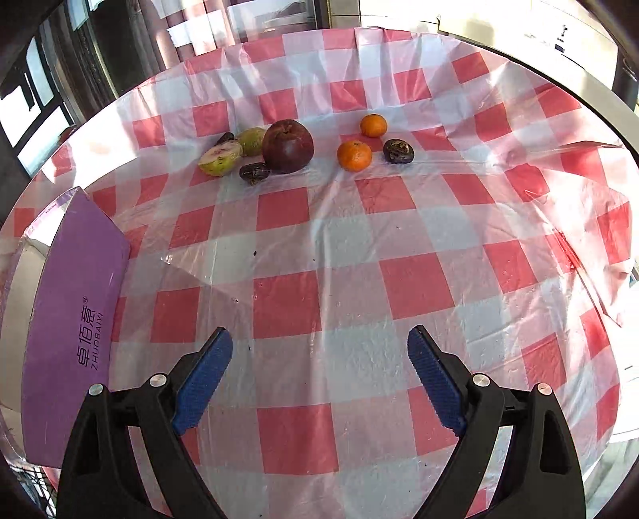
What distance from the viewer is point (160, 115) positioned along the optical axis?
271 millimetres

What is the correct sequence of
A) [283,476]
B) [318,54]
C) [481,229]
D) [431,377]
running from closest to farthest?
[431,377]
[283,476]
[481,229]
[318,54]

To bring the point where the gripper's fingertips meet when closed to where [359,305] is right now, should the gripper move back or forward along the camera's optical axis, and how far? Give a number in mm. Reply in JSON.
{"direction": "forward", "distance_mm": 66}

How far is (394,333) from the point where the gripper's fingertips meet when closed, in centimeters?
7.8

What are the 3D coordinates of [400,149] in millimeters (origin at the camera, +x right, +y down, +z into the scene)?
(99, -143, 270)

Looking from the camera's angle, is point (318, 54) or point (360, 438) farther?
point (318, 54)

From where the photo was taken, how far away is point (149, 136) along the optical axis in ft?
0.951

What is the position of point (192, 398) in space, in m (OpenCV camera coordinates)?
(-0.044, 0.046, 0.068)

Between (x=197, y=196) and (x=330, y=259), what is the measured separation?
0.207 metres

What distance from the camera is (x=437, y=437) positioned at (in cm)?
13.4

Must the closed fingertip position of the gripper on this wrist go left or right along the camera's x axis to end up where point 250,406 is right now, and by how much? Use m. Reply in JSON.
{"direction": "left", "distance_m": 0.055}

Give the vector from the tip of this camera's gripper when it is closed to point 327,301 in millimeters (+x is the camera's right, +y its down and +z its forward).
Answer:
(4, -7, 71)

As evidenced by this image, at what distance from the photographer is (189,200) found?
0.291 meters

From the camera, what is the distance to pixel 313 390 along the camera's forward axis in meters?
0.165

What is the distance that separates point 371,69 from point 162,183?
1.238 ft

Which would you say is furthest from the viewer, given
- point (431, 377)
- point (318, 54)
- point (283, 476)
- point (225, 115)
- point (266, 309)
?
point (225, 115)

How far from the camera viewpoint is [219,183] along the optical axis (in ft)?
0.981

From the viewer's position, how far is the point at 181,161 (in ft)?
1.101

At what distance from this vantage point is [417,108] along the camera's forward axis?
317 mm

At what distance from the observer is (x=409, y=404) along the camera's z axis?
15.1cm

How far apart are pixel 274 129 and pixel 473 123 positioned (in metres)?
0.279

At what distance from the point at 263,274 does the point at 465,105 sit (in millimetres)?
365

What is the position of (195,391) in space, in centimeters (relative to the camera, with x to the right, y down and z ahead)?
(-4.5, 4.5, 7.1)

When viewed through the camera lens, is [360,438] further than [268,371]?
No

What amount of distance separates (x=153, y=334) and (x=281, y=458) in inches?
6.56

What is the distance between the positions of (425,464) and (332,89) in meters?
0.459

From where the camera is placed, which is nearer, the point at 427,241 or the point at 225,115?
the point at 427,241
